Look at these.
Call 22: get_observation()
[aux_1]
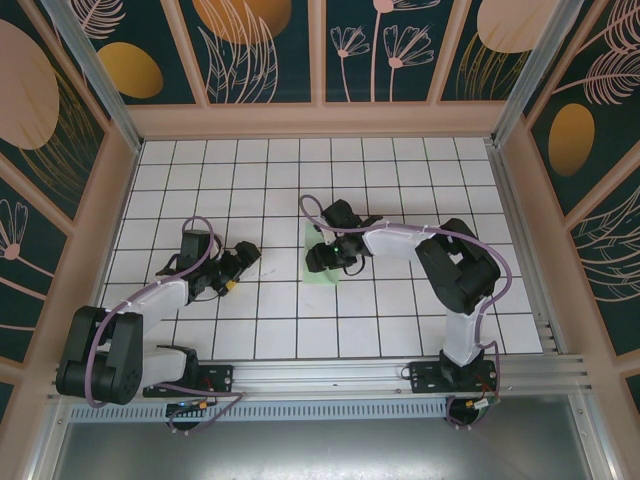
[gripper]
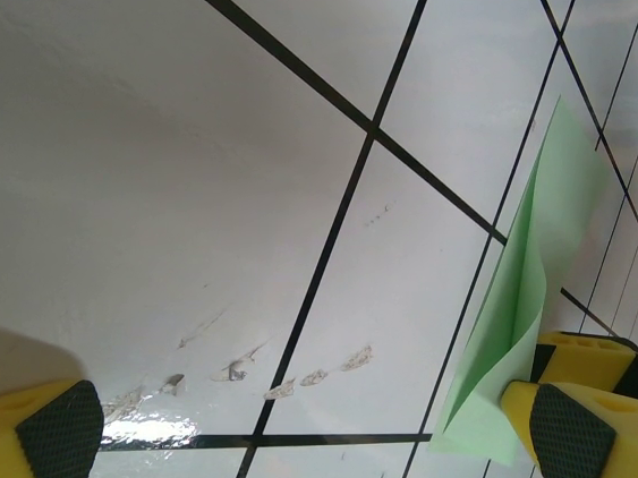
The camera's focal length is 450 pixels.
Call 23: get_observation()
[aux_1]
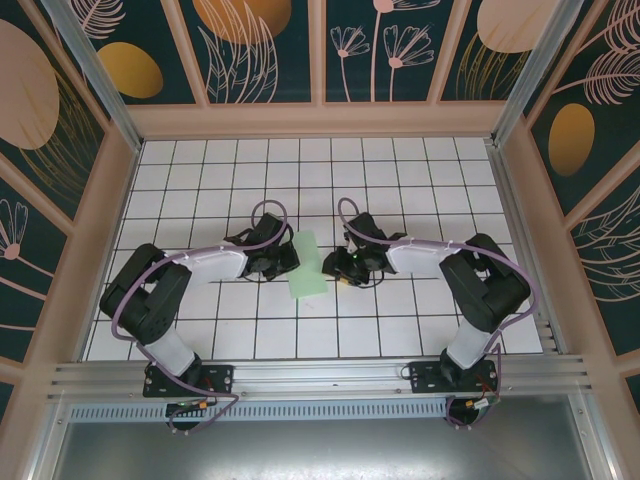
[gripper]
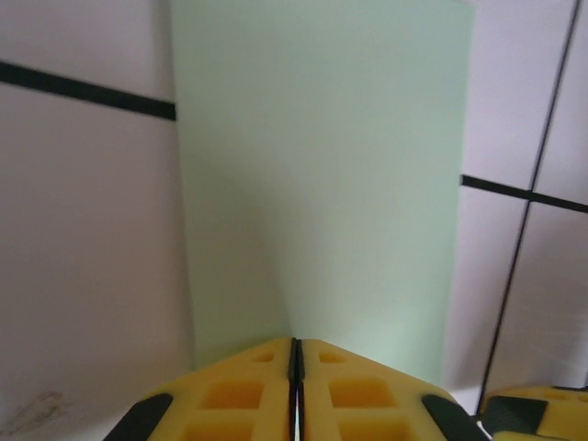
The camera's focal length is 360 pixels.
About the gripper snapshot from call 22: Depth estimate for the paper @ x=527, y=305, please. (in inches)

9.6 inches

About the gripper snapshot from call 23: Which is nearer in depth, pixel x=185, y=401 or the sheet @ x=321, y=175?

pixel x=185, y=401

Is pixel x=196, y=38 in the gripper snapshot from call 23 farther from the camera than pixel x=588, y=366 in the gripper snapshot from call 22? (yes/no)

no

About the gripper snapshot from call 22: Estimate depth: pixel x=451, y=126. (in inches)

6.6 inches

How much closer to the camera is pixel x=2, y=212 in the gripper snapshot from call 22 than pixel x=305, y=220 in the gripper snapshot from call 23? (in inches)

1.0 inches

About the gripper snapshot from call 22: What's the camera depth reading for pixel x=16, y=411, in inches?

3.0 inches

